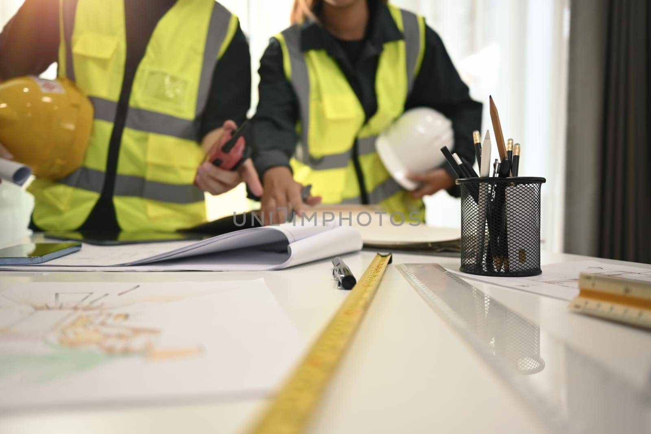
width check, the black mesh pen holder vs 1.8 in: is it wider Yes.
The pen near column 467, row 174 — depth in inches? 25.5
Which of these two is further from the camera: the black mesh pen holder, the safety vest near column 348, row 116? safety vest
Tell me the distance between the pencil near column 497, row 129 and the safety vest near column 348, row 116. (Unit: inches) 33.4
